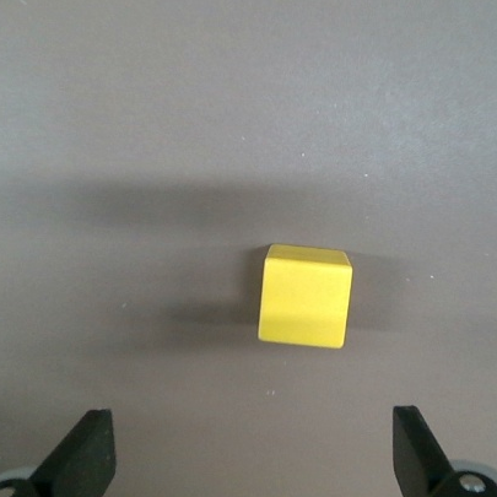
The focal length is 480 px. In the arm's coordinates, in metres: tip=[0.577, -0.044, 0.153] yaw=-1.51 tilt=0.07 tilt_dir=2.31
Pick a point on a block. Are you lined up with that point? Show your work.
Block: pixel (307, 295)
Where the gripper would land: (274, 317)
Offset right in the picture ≈ 0.019 m
Offset up in the picture ≈ 0.013 m
Picture right, in the arm's axes = (cos(yaw), sin(yaw)) = (cos(-1.51), sin(-1.51)) = (0.061, -0.998)
Picture up, in the arm's axes = (-sin(yaw), cos(yaw)) = (0.998, 0.061)
Move = offset right × picture right + offset up × picture up = 0.019 × (0.061, -0.998) + 0.013 × (0.998, 0.061) = (0.014, -0.018) m
Target = tip + move = (0.577, -0.044) + (0.014, -0.018) = (0.591, -0.062) m
Distance to move = √(0.014² + (-0.018)²) = 0.023 m
Lined up (within 0.02 m)? 0.023 ≥ 0.02, so no
